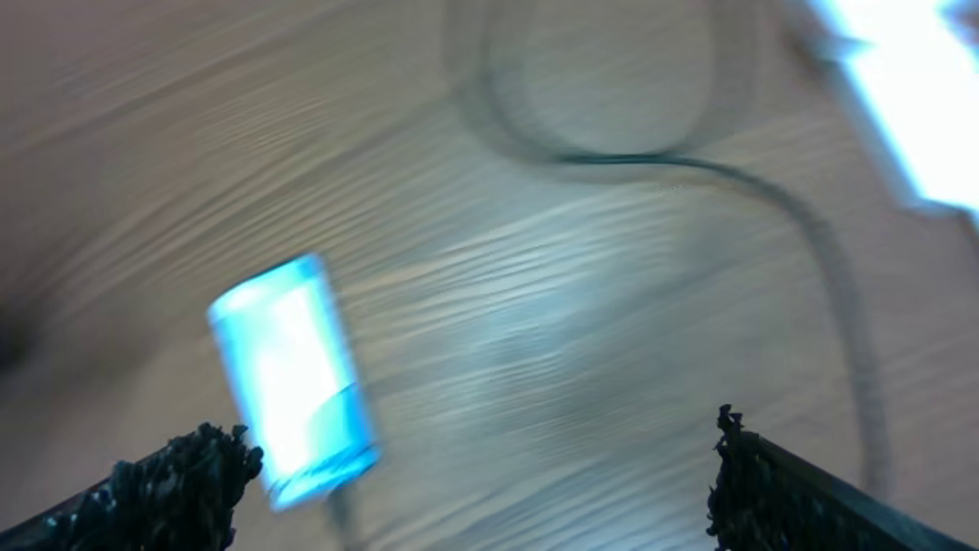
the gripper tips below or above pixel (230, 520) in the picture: above
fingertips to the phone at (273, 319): 304mm
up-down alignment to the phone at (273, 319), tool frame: 107mm down
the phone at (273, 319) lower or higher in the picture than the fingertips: higher
